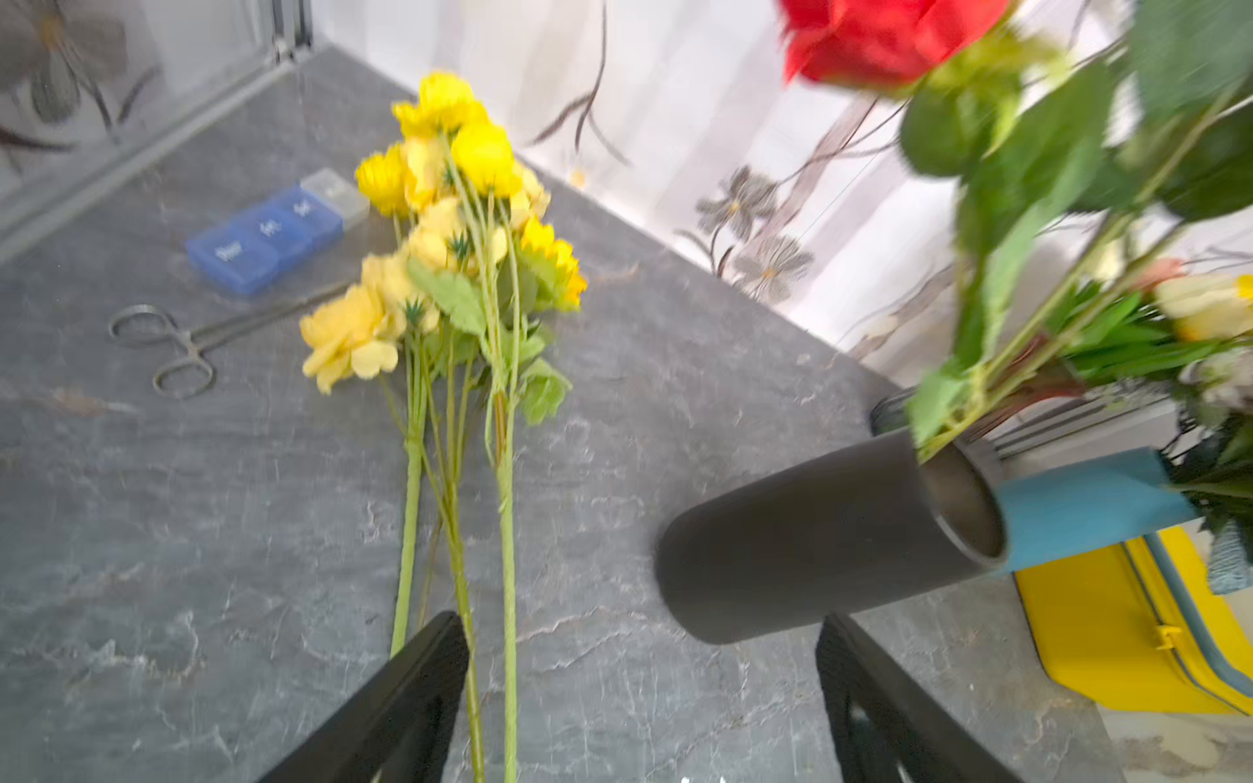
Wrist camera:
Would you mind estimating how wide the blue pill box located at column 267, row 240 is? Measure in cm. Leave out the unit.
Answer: 5
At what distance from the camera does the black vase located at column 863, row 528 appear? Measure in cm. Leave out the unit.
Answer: 21
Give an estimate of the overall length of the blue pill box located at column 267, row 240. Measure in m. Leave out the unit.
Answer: 0.12
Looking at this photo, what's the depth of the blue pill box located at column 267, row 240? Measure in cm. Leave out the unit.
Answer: 29
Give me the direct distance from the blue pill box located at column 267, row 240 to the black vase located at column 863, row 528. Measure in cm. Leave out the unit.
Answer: 40
